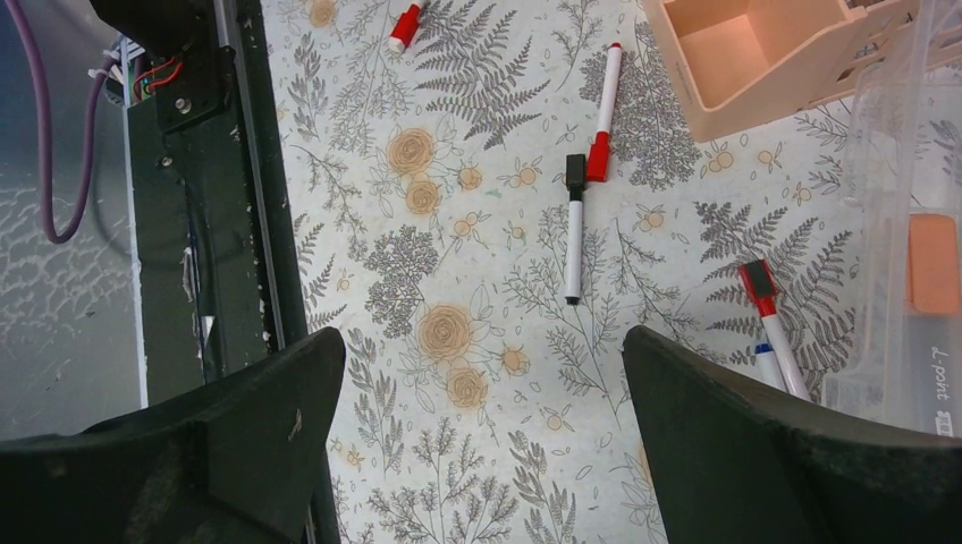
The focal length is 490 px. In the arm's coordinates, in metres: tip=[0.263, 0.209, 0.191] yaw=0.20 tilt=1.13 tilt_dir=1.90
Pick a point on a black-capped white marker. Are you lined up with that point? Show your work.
Black-capped white marker: pixel (575, 159)
Going straight down, the gripper lands at: (561, 368)
Gap right in the picture ≈ 0.017 m
Gap up in the picture ≈ 0.140 m
Picture right, in the arm's axes = (cos(yaw), sin(yaw)) = (cos(0.20), sin(0.20)) = (0.980, 0.199)
Picture up, in the arm's axes = (-sin(yaw), cos(yaw)) = (-0.199, 0.980)
Move = gap right × picture right + gap up × picture up = 0.017 × (0.980, 0.199) + 0.140 × (-0.199, 0.980) = (-0.011, 0.141) m
New position = tip + move = (0.263, 0.209) + (-0.011, 0.141) = (0.252, 0.350) m
Length of the move = √((-0.011)² + 0.141²) = 0.141 m
Lined up (within 0.02 m)? 0.141 ≥ 0.02, so no
